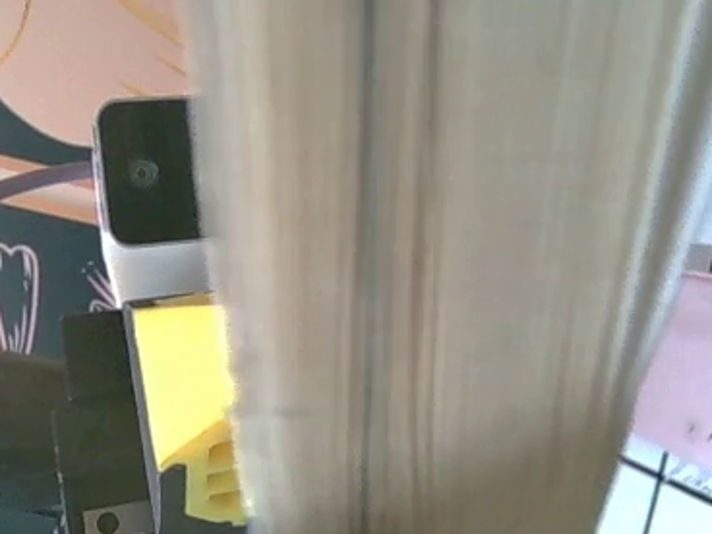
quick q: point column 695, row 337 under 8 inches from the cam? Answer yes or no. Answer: no
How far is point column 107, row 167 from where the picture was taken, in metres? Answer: 0.212 metres
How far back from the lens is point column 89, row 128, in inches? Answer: 27.4 inches
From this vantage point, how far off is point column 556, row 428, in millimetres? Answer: 53 millimetres
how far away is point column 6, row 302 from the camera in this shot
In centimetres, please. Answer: 67.9 centimetres
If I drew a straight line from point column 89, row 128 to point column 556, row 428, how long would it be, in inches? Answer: 27.8 inches
